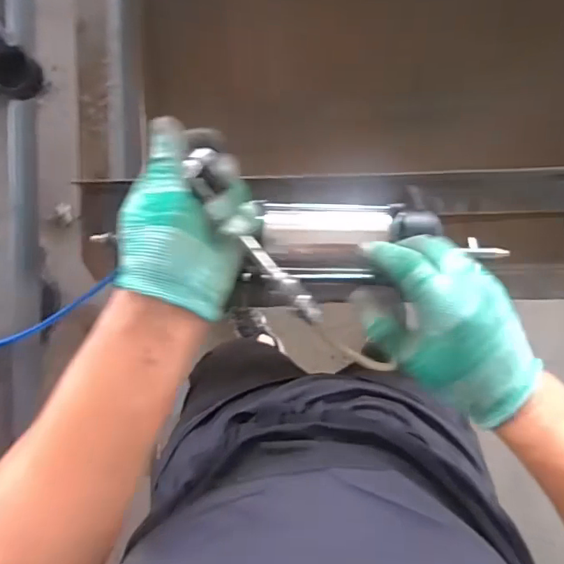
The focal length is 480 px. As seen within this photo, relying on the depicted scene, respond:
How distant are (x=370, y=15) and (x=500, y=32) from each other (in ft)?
0.694

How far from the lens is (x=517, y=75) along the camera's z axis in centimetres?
69.3

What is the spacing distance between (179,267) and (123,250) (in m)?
0.041

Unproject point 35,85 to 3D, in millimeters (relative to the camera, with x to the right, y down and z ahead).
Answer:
(-290, -236, 577)

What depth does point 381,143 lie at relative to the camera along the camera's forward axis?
32.99 inches

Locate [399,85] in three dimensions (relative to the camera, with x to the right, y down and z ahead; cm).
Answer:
(20.6, -34.3, 79.4)

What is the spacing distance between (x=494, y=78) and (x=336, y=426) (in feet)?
2.025

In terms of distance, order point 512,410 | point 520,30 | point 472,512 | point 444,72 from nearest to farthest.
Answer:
point 512,410 < point 472,512 < point 520,30 < point 444,72

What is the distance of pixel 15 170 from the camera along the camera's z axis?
609 millimetres

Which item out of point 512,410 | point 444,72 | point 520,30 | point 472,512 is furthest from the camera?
point 444,72

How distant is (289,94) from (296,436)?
0.635 m

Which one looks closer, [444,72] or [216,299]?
[216,299]

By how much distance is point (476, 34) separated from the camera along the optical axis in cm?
71.0

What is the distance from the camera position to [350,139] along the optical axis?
851 mm

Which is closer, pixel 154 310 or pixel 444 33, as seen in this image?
pixel 154 310

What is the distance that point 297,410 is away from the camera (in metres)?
0.449

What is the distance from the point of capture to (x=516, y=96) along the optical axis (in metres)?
0.703

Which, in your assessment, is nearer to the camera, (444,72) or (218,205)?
(218,205)

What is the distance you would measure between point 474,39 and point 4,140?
686 mm

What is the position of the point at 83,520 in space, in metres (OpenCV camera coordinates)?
(-0.122, 0.148, 0.325)

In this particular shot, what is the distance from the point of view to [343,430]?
0.393 m

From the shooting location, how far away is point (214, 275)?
354mm

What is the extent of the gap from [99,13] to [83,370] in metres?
0.468
